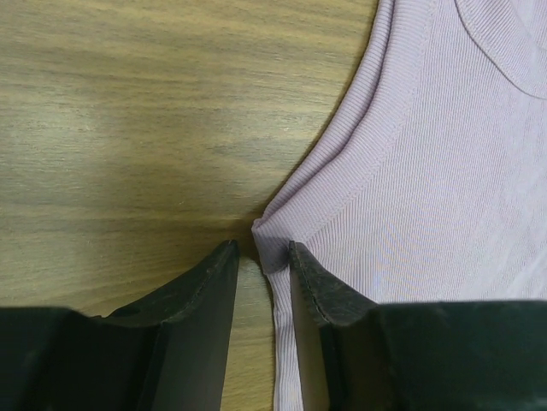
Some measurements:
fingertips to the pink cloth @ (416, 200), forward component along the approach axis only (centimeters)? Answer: 3.4 centimeters
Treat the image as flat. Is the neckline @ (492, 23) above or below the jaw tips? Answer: above
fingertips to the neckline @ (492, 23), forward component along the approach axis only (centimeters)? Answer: 9.7 centimeters
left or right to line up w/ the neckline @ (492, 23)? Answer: right
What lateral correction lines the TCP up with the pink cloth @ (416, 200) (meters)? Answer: 0.081 meters to the right
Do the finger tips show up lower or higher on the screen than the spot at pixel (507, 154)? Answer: lower
